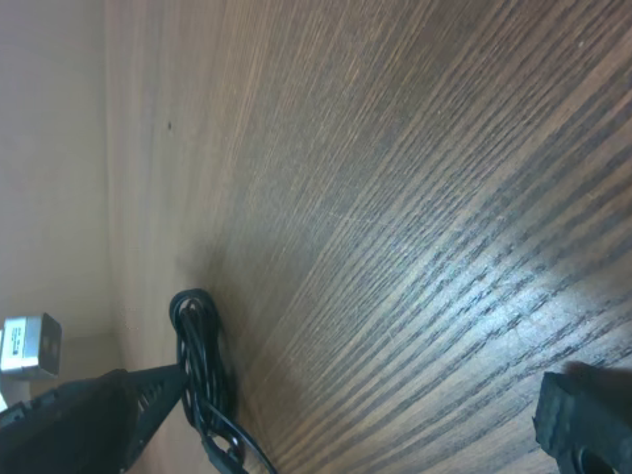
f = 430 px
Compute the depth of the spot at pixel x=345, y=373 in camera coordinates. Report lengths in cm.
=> It's roughly 16.9 cm from the lens.
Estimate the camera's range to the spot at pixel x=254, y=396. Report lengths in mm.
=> About 260 mm.
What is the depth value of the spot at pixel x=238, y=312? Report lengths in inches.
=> I'd estimate 10.4 in.
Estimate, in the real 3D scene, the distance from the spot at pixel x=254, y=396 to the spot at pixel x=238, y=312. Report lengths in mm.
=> 52 mm
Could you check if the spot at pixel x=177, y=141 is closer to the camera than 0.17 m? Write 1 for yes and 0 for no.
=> 0
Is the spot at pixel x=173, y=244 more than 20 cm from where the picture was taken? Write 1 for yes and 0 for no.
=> 1
